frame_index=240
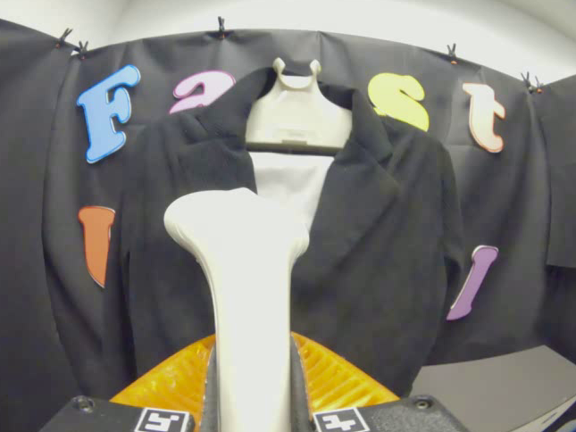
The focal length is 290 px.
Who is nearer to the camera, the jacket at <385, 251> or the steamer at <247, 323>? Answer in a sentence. Between the jacket at <385, 251> and the steamer at <247, 323>, the one that comes first in depth is the steamer.
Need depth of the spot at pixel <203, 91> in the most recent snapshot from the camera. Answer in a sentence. The depth of the spot at pixel <203, 91> in the most recent snapshot is 77.8 cm.
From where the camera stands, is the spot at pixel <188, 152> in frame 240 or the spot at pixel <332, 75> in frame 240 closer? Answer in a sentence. Of the spot at pixel <188, 152> in frame 240 and the spot at pixel <332, 75> in frame 240, the one in front from the camera's view is the spot at pixel <188, 152> in frame 240.
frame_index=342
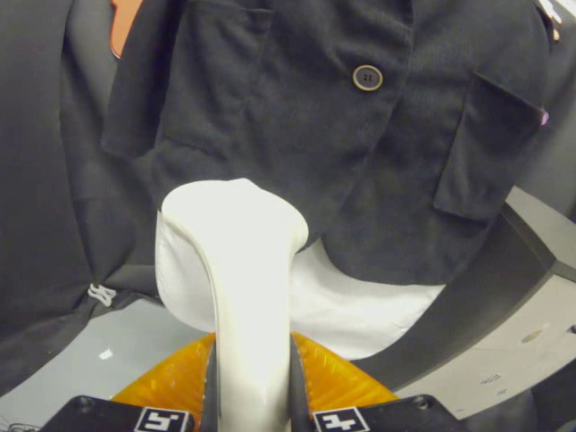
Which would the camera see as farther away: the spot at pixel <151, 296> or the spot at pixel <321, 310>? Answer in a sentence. When the spot at pixel <151, 296> and the spot at pixel <321, 310> are compared by camera distance, the farther is the spot at pixel <151, 296>.
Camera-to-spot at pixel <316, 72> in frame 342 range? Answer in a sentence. The distance between the camera and the spot at pixel <316, 72> in frame 342 comes out to 19.2 cm.
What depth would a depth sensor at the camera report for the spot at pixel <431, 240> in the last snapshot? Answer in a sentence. The spot at pixel <431, 240> in the last snapshot appears at a camera distance of 26.1 cm.
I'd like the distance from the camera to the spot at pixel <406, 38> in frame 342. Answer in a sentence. The spot at pixel <406, 38> in frame 342 sits 16.7 cm from the camera.
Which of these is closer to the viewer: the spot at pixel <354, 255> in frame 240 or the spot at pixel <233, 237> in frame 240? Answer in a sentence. For the spot at pixel <354, 255> in frame 240 versus the spot at pixel <233, 237> in frame 240, closer to the camera is the spot at pixel <233, 237> in frame 240.
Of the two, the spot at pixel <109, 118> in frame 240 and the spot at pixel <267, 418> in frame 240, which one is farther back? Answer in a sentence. Of the two, the spot at pixel <109, 118> in frame 240 and the spot at pixel <267, 418> in frame 240, the farther is the spot at pixel <109, 118> in frame 240.
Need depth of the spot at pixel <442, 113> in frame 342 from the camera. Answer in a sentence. The image puts the spot at pixel <442, 113> in frame 342 at a depth of 20.2 cm.
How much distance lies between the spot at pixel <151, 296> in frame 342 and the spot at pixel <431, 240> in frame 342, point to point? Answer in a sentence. The spot at pixel <151, 296> in frame 342 and the spot at pixel <431, 240> in frame 342 are 123.5 cm apart.
